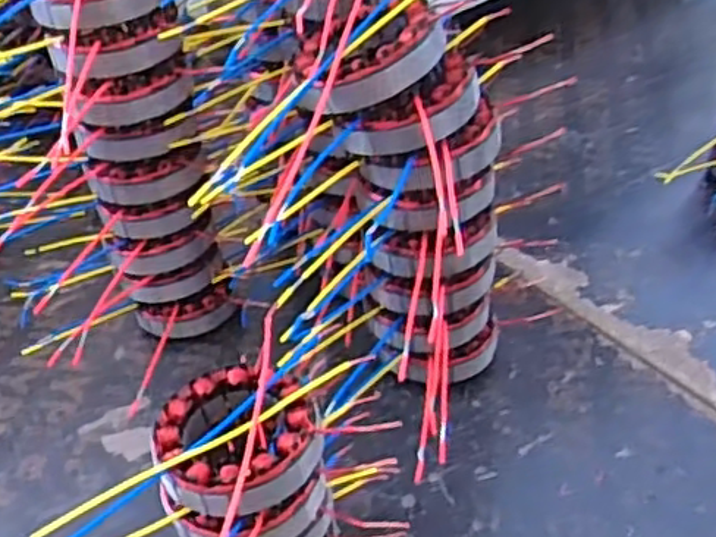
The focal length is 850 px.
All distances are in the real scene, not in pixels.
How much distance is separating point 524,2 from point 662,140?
0.355 m

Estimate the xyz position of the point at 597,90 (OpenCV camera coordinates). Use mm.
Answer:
(251, -186, 947)

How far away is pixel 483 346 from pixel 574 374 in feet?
0.222

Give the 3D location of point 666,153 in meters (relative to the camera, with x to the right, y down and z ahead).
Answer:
(0.291, -0.107, 0.854)

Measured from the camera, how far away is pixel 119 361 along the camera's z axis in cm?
64.8

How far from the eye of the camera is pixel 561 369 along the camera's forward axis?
0.623 metres

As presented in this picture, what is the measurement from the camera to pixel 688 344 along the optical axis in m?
0.636

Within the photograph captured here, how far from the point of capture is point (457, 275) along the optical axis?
554 millimetres

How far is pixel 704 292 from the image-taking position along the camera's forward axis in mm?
689

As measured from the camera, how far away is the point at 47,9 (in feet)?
1.660

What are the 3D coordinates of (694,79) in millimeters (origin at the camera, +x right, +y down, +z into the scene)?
(375, -209, 1016)

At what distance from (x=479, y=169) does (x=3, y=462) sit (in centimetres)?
38.1

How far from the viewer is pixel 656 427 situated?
0.567 meters

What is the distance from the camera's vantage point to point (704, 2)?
3.790ft

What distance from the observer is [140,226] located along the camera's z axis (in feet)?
1.984

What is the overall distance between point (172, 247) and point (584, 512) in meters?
0.339

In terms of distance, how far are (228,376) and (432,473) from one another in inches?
6.59
